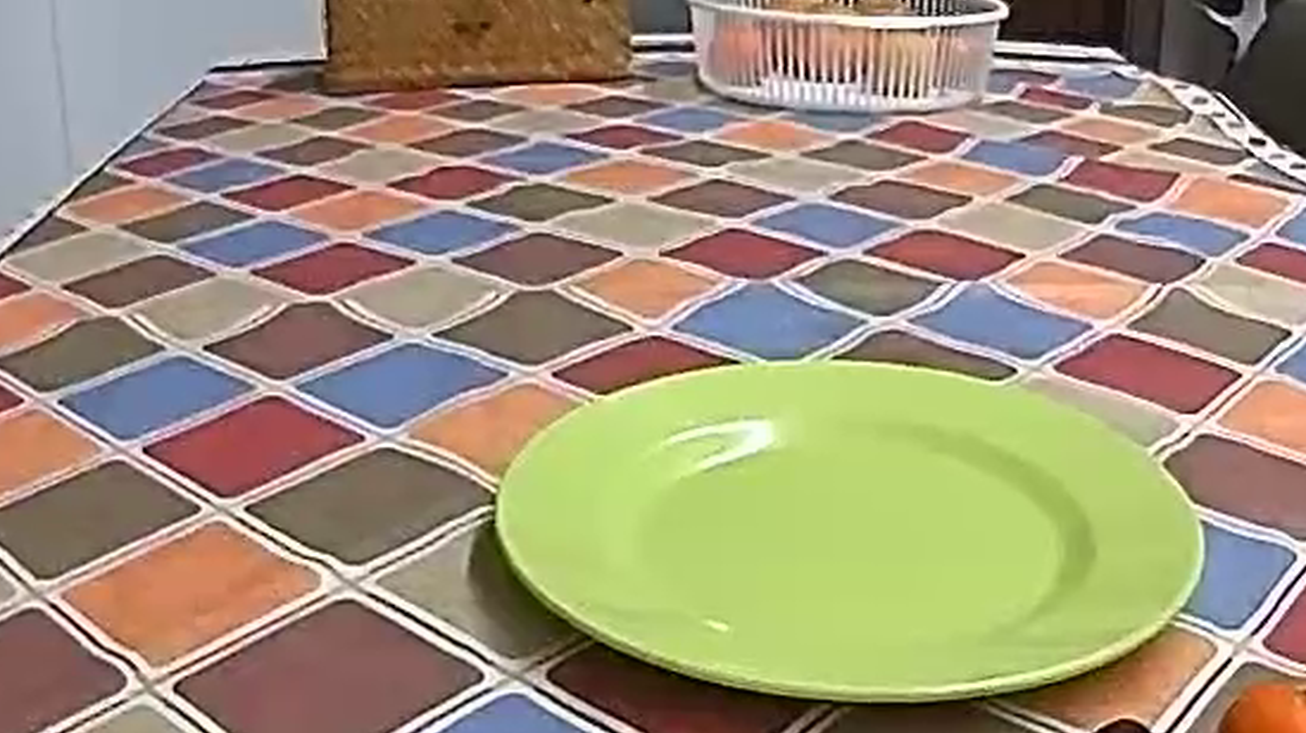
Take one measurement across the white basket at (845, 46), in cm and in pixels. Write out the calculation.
True size ≈ 23.8 cm
Edge pixels: (693, 38), (993, 50)
Apparent size = sqrt((993 - 693)^2 + (50 - 38)^2) = 300 px
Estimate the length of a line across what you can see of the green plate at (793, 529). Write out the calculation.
True size ≈ 21.8 cm
Edge pixels: (500, 531), (1200, 531)
Apparent size = 1200 - 500 = 700 px
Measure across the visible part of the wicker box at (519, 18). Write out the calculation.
True size ≈ 24.9 cm
Edge pixels: (327, 26), (627, 14)
Apparent size = sqrt((627 - 327)^2 + (26 - 14)^2) = 300 px
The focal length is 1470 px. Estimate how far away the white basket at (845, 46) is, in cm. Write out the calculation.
Depth = focal length * true size / apparent size = 1470 * 23.8 / 300 = 116.6 cm
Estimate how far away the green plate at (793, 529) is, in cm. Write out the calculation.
Depth = focal length * true size / apparent size = 1470 * 21.8 / 700 = 45.8 cm
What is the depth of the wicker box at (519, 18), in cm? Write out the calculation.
Depth = focal length * true size / apparent size = 1470 * 24.9 / 300 = 122.0 cm
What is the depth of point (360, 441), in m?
0.547
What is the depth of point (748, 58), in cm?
109.8
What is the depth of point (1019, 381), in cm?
59.8
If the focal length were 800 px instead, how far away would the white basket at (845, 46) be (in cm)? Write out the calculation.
Depth = focal length * true size / apparent size = 800 * 23.8 / 300 = 63.5 cm
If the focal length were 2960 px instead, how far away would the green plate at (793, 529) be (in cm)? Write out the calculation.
Depth = focal length * true size / apparent size = 2960 * 21.8 / 700 = 92.2 cm
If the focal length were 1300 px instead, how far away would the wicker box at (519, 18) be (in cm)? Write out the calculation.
Depth = focal length * true size / apparent size = 1300 * 24.9 / 300 = 107.9 cm
